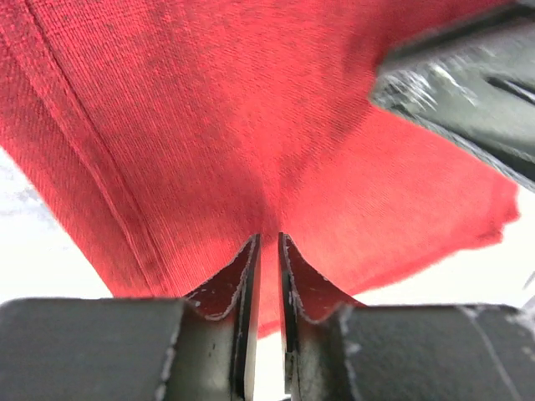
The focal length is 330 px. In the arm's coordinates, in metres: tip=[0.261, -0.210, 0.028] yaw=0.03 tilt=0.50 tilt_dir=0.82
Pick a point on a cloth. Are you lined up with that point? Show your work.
Cloth: at (177, 129)
Where the gripper would land: (259, 227)
Error right in the picture ≈ -0.030 m
Error up in the picture ≈ 0.054 m
Picture right, in the arm's axes = (cos(yaw), sin(yaw)) = (cos(0.03), sin(0.03)) = (1.000, 0.030)
Picture up, in the arm's axes = (-sin(yaw), cos(yaw)) = (-0.030, 1.000)
Move = error right · picture right + error up · picture up = -0.030 · (1.000, 0.030) + 0.054 · (-0.030, 1.000) = (-0.032, 0.053) m
Goal = tip + move = (0.261, -0.210) + (-0.032, 0.053) = (0.229, -0.157) m
Length of the move = √((-0.032)² + 0.053²) = 0.062 m
Lined up (within 0.02 m)? 0.062 ≥ 0.02, so no
